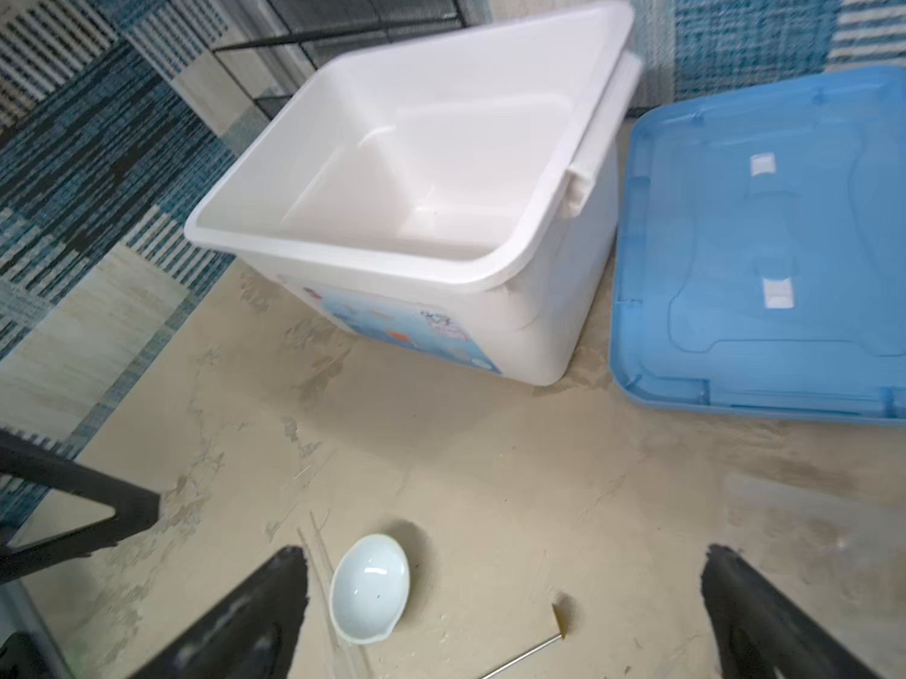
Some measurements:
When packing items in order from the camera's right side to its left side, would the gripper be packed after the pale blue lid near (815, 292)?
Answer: Yes.
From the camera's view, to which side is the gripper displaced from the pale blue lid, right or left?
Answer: Left.
